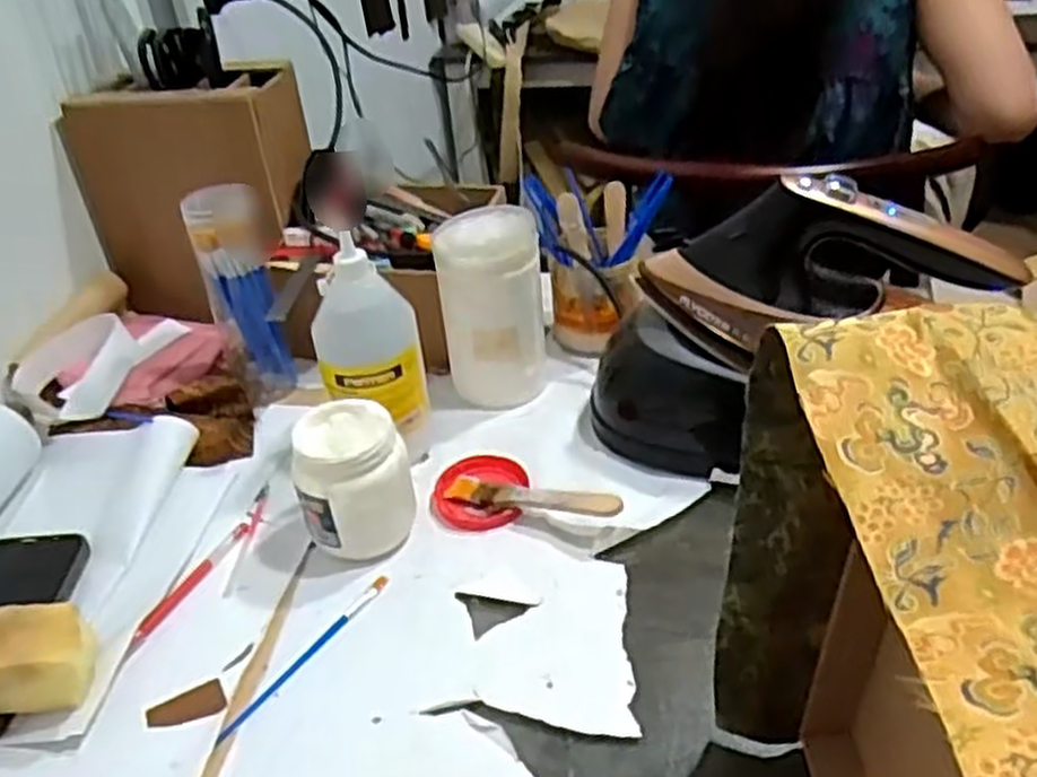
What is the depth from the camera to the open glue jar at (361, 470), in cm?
62.5
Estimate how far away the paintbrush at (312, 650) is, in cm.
56.8
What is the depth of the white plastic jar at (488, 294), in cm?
75.0
